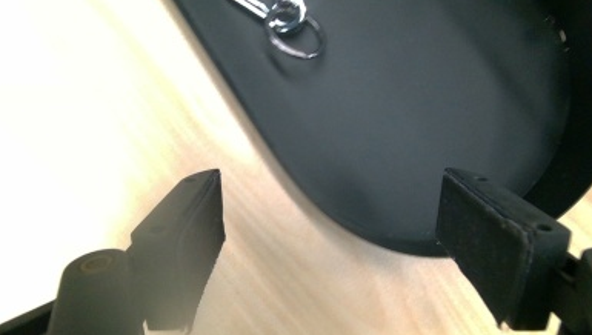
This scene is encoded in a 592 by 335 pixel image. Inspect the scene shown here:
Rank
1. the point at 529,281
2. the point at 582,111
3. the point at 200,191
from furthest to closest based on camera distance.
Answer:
the point at 582,111, the point at 200,191, the point at 529,281

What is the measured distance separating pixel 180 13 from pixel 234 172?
8.2 cm

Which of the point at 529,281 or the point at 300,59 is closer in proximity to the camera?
the point at 529,281

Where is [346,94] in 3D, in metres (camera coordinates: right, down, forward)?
(0.025, -0.036, 0.164)

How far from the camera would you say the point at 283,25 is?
16.5 centimetres

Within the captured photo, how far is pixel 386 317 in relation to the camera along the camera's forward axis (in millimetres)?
162

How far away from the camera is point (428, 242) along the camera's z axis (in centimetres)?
15.8

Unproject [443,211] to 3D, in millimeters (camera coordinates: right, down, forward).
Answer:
(44, 13, 98)

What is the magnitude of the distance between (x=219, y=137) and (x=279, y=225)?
51 mm

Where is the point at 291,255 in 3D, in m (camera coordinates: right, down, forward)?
(-0.002, 0.043, 0.162)

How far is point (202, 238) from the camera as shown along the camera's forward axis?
0.083 meters

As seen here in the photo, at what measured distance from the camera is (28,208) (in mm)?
159

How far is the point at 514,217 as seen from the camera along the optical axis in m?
0.070

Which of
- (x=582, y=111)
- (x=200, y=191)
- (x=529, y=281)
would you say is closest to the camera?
(x=529, y=281)

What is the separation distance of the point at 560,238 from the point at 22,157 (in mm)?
206

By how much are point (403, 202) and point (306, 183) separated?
0.048 meters

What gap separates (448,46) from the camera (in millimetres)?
165

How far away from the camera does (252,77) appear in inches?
6.45

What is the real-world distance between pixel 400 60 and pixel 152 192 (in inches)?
5.38

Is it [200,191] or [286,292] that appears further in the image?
[286,292]

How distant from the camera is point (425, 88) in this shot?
0.539 feet

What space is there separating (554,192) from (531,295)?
0.106 meters
